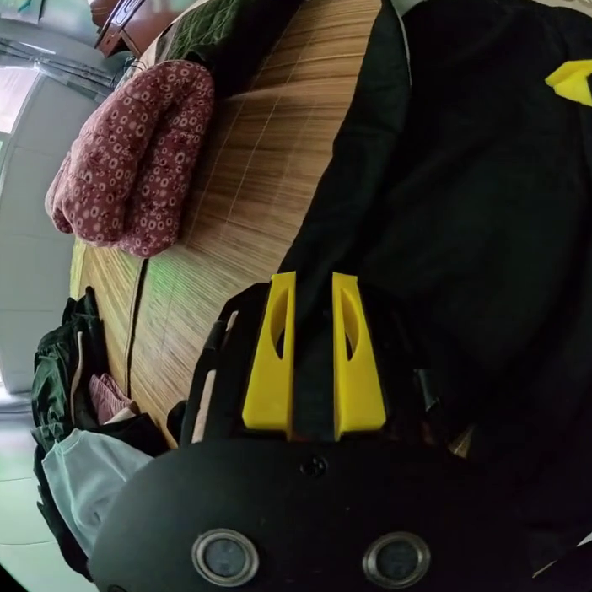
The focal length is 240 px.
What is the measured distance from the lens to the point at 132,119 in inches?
7.61

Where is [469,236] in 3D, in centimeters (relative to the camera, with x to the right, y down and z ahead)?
(12.9, -4.3, 14.5)

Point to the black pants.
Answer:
(495, 223)

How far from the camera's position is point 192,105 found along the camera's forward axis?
0.797 ft

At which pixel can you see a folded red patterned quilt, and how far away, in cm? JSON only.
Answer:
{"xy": [132, 164], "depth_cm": 22.6}

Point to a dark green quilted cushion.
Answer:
(242, 21)

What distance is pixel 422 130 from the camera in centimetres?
15.5

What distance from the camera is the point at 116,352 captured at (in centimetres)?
48.0

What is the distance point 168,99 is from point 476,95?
35.4 cm

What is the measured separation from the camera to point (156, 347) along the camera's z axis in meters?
0.368

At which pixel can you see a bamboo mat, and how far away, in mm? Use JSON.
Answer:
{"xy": [259, 164], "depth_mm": 255}

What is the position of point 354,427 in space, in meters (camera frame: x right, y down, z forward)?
(0.016, 0.038, 0.061)

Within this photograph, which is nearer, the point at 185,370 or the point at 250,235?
the point at 250,235

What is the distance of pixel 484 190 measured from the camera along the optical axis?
0.450ft

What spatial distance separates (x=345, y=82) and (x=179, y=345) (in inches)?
16.12

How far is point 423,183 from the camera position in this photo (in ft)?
0.526

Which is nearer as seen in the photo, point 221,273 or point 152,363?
point 221,273

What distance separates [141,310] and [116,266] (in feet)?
0.597

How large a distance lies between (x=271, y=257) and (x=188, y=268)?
0.147 m

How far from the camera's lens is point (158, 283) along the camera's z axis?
36.0cm

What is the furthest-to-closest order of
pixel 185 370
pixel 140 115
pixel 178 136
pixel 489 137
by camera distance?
pixel 185 370
pixel 178 136
pixel 140 115
pixel 489 137
